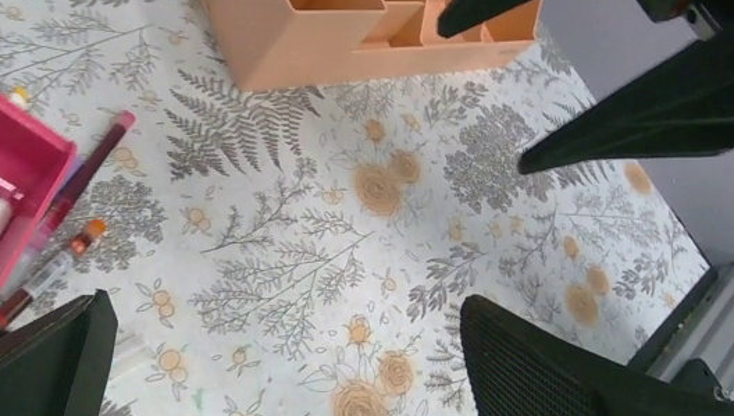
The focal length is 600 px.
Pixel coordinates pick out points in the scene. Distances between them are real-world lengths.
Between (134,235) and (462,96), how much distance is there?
1.160 feet

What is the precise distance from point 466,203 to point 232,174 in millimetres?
214

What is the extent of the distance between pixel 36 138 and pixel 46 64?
0.18m

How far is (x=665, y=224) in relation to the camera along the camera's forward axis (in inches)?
27.24

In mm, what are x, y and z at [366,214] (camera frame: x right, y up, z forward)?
(-2, -5, 456)

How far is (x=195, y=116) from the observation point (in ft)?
1.33

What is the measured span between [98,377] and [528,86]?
60.3cm

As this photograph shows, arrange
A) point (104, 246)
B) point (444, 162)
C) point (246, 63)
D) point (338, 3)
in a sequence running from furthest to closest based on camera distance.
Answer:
point (444, 162) → point (338, 3) → point (246, 63) → point (104, 246)

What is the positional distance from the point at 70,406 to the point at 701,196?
801 mm

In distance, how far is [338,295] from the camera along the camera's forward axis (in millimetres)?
411

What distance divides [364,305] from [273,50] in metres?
0.19

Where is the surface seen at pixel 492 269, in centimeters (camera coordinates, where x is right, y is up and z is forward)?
(10.2, -5.1, 50.8)

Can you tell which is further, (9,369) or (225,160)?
(225,160)

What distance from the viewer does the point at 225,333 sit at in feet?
1.16

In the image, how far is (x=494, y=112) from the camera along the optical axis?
1.983 feet

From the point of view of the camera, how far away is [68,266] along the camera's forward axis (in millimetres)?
311

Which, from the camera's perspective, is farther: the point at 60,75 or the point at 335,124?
the point at 335,124

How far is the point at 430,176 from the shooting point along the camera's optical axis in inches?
20.24

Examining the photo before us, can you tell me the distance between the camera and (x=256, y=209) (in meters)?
0.40

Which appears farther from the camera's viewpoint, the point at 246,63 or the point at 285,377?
the point at 246,63

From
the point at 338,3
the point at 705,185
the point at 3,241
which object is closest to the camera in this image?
the point at 3,241

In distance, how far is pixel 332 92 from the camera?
1.615 feet

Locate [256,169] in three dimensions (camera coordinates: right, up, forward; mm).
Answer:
(-79, 27, 417)
